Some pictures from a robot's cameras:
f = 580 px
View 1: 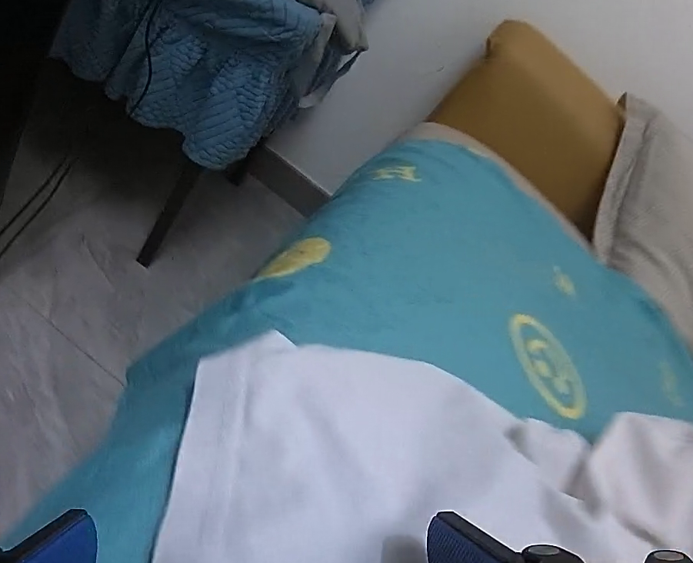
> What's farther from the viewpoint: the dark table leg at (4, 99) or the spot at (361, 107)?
the spot at (361, 107)
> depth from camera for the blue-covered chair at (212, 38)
0.632 m
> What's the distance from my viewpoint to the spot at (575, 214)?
0.805 m
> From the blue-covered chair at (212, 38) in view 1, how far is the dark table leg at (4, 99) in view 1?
0.268 m
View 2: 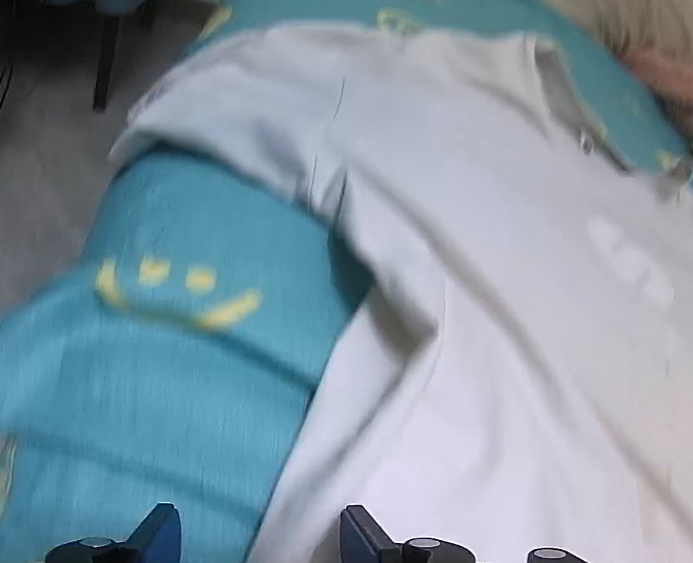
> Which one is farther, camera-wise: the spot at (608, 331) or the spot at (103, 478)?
the spot at (608, 331)
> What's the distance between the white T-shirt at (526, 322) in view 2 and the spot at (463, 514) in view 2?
0.116 m
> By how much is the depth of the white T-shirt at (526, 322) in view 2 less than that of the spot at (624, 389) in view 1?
0.158 m
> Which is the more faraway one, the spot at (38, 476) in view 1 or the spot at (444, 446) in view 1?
the spot at (38, 476) in view 1
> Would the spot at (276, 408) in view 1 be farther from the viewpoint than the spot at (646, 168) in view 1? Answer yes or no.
no
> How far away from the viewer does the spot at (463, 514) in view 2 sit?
0.199 m
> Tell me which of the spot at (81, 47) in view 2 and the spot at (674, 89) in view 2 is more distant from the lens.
the spot at (81, 47) in view 2
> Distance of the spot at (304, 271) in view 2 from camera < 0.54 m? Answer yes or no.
yes
